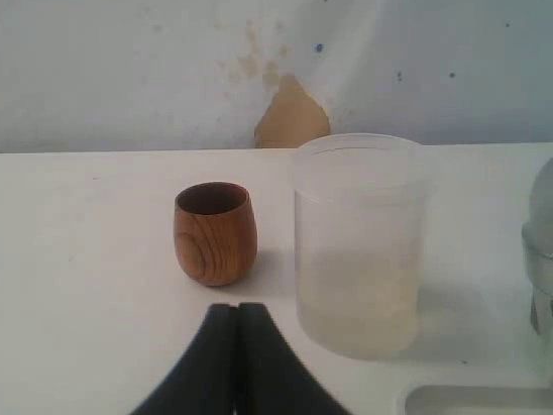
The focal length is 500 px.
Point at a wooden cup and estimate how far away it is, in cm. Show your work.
Pixel: (215, 234)
Edges: (215, 182), (215, 286)
Span in pixels = 286 - 182 = 104 px
Physical span ≈ 9.2 cm
Depth = focal length · physical span / span in pixels = 500 · 9.2 / 104 = 44.2 cm
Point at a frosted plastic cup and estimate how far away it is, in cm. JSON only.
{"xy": [360, 243], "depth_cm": 32.2}
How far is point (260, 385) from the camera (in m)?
0.08
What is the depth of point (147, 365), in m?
0.37
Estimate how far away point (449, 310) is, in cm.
40.1
